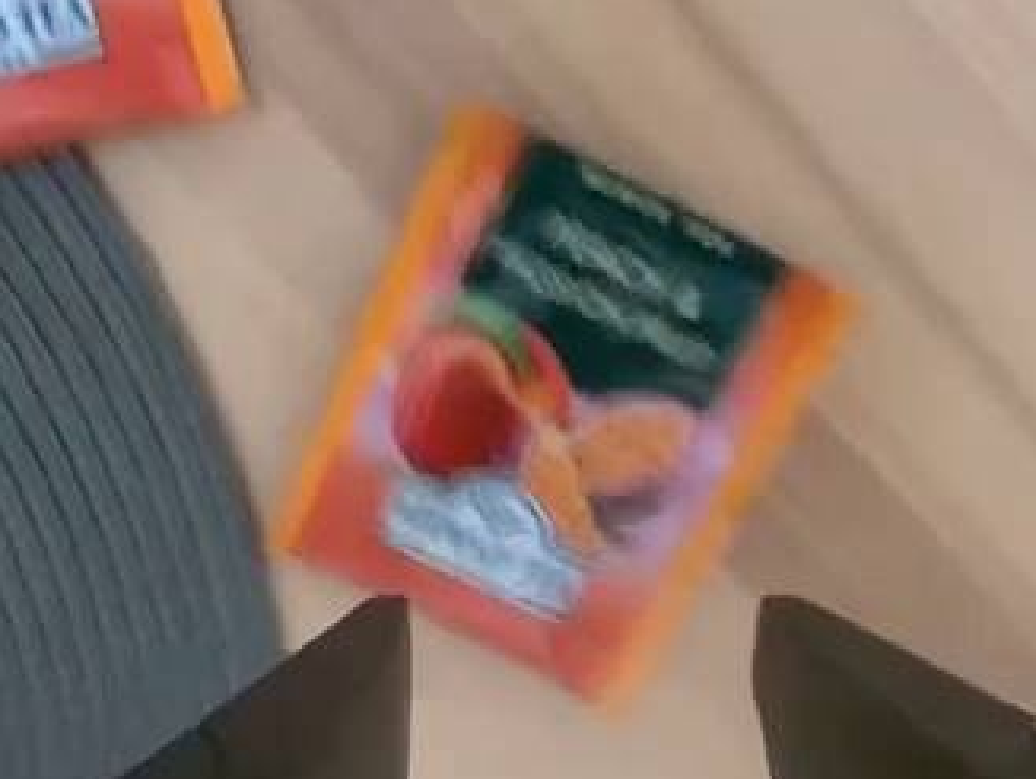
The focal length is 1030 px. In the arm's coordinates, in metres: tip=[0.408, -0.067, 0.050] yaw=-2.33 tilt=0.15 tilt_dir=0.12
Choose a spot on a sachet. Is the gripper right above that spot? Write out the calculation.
Sachet: pixel (554, 408)
Where the gripper would land: (602, 498)
Offset right in the picture ≈ -0.007 m
Offset up in the picture ≈ 0.014 m
Picture right, in the arm's axes = (cos(yaw), sin(yaw)) = (cos(-2.33), sin(-2.33)) = (-0.688, -0.725)
Picture up, in the arm's axes = (-sin(yaw), cos(yaw)) = (0.725, -0.688)
Move = offset right × picture right + offset up × picture up = -0.007 × (-0.688, -0.725) + 0.014 × (0.725, -0.688) = (0.015, -0.005) m
New position = tip + move = (0.408, -0.067) + (0.015, -0.005) = (0.423, -0.072) m
Length of the move = √(0.015² + (-0.005)²) = 0.016 m
Lined up (within 0.02 m)? 0.016 < 0.02, so yes
